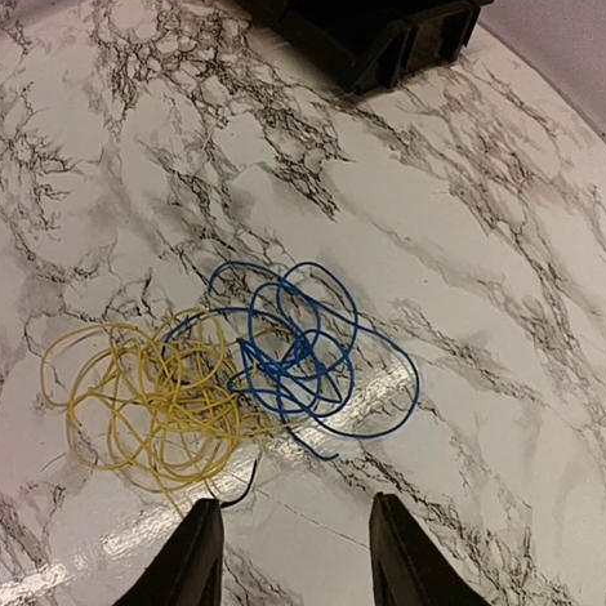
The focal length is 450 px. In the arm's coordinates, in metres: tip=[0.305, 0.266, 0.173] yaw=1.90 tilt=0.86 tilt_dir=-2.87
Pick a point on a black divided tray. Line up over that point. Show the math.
Black divided tray: at (383, 50)
Spot straight below the gripper: (278, 491)
Offset right in the image ≈ 0.078 m
Offset up in the image ≈ 0.304 m
Image right, in the arm's axes = (cos(yaw), sin(yaw)) = (cos(1.90), sin(1.90)) = (-0.323, 0.946)
Image up, in the arm's axes = (-sin(yaw), cos(yaw)) = (-0.946, -0.323)
Move = offset right · image right + offset up · image up = 0.078 · (-0.323, 0.946) + 0.304 · (-0.946, -0.323) = (-0.313, -0.024) m
Goal = tip + move = (0.305, 0.266) + (-0.313, -0.024) = (-0.008, 0.242) m
Length of the move = √((-0.313)² + (-0.024)²) = 0.314 m
Lined up before the move (within 0.02 m)? 0.314 ≥ 0.02, so no
